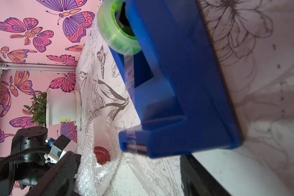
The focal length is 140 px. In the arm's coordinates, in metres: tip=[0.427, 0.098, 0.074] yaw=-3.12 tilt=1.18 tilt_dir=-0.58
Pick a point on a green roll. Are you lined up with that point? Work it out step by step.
Green roll: at (115, 23)
Spot straight below the gripper: (192, 144)
Offset right in the picture ≈ 0.000 m
Offset up in the picture ≈ 0.088 m
Picture right, in the arm's axes = (cos(yaw), sin(yaw)) = (cos(-3.12), sin(-3.12)) = (-1.000, -0.022)
Picture up, in the arm's axes = (-sin(yaw), cos(yaw)) = (0.022, -1.000)
Move = offset right · picture right + offset up · picture up = 0.000 · (-1.000, -0.022) + 0.088 · (0.022, -1.000) = (0.002, -0.088) m
Goal = tip + move = (0.427, 0.098) + (0.002, -0.088) = (0.429, 0.010) m
Length of the move = √(0.002² + (-0.088)²) = 0.088 m
Lined up (within 0.02 m)? 0.088 ≥ 0.02, so no
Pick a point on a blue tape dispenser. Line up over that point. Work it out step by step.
Blue tape dispenser: at (178, 66)
Spot straight below the gripper: (192, 144)
Offset right in the picture ≈ 0.025 m, ignoring height (the point only appears left of the landing spot because of the viewpoint)
Offset up in the picture ≈ 0.058 m
Picture right, in the arm's axes = (cos(yaw), sin(yaw)) = (cos(-3.12), sin(-3.12)) = (-1.000, -0.022)
Picture up, in the arm's axes = (-sin(yaw), cos(yaw)) = (0.022, -1.000)
Move = offset right · picture right + offset up · picture up = 0.025 · (-1.000, -0.022) + 0.058 · (0.022, -1.000) = (-0.024, -0.059) m
Goal = tip + move = (0.427, 0.098) + (-0.024, -0.059) = (0.403, 0.039) m
Length of the move = √((-0.024)² + (-0.059)²) = 0.064 m
Lined up before the move (within 0.02 m)? 0.064 ≥ 0.02, so no
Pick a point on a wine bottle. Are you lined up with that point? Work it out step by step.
Wine bottle: at (102, 155)
Spot straight below the gripper: (192, 144)
Offset right in the picture ≈ -0.167 m
Offset up in the picture ≈ -0.063 m
Picture right, in the arm's axes = (cos(yaw), sin(yaw)) = (cos(-3.12), sin(-3.12)) = (-1.000, -0.022)
Picture up, in the arm's axes = (-sin(yaw), cos(yaw)) = (0.022, -1.000)
Move = offset right · picture right + offset up · picture up = -0.167 · (-1.000, -0.022) + (-0.063) · (0.022, -1.000) = (0.166, 0.067) m
Goal = tip + move = (0.427, 0.098) + (0.166, 0.067) = (0.593, 0.165) m
Length of the move = √(0.166² + 0.067²) = 0.179 m
Lined up (within 0.02 m)? 0.179 ≥ 0.02, so no
